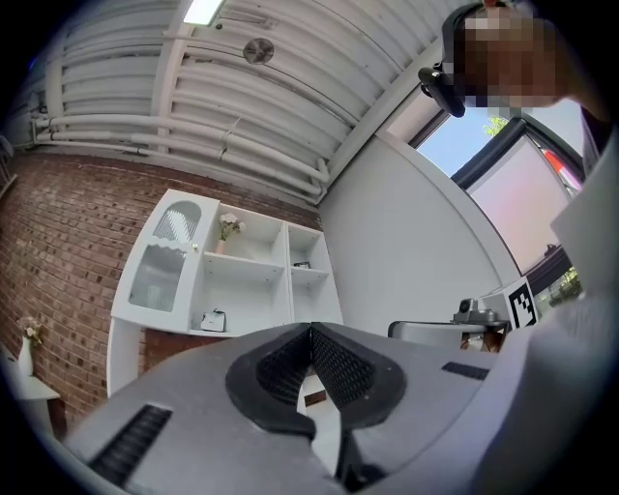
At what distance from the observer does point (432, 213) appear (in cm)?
72.3

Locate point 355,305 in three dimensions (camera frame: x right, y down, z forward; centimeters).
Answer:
(34.8, 45.3, 106.3)

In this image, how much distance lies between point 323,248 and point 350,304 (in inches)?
20.13

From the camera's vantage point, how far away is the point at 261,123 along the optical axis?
1.173 meters

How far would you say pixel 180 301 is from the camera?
40.1 centimetres

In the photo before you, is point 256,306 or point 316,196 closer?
point 256,306

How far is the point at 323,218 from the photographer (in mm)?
1709

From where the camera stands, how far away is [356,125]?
4.229ft

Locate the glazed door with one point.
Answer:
(164, 257)

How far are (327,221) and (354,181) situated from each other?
0.529 metres

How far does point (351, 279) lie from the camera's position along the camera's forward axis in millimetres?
1160

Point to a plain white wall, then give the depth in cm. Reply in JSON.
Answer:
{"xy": [405, 251], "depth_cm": 83.7}

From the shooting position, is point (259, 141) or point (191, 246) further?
point (259, 141)

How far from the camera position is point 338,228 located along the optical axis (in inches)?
57.49

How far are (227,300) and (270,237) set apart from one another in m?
0.505

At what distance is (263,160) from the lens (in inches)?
49.06

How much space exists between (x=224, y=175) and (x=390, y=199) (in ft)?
4.989

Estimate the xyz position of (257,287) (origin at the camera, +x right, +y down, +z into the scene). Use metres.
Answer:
(-0.323, 0.250, 0.847)

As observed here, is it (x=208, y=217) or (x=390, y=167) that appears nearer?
(x=208, y=217)
